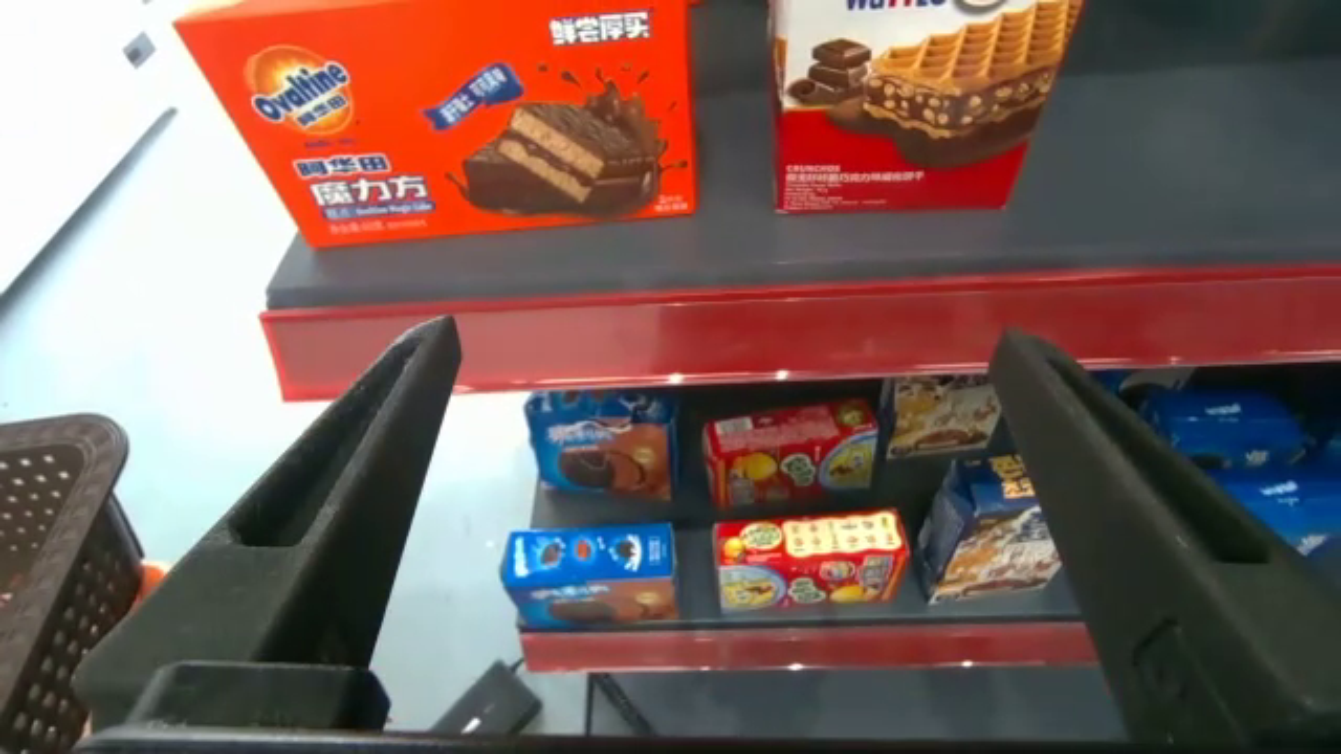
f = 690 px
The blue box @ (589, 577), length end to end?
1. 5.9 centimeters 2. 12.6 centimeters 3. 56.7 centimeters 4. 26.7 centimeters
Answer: 2
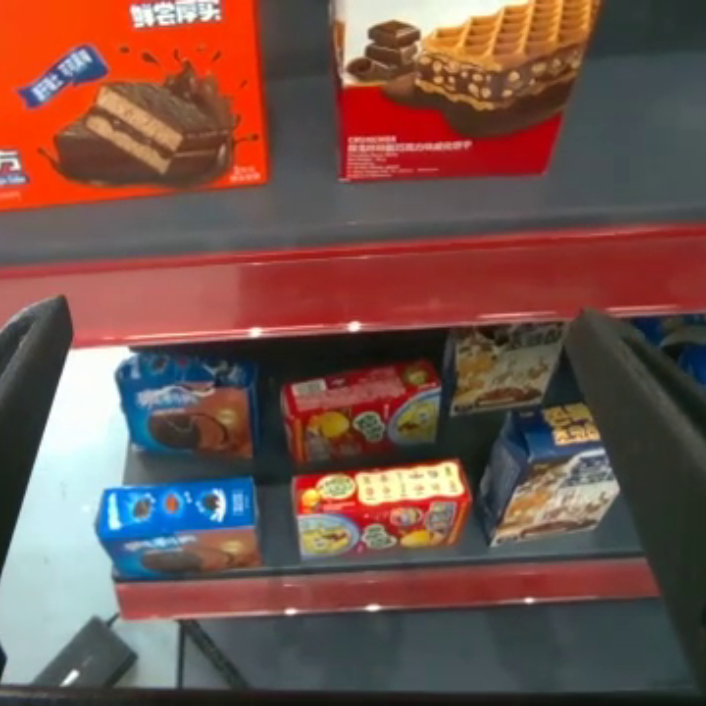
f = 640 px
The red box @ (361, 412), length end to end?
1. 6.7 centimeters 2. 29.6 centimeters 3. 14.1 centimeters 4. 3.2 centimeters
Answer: 3
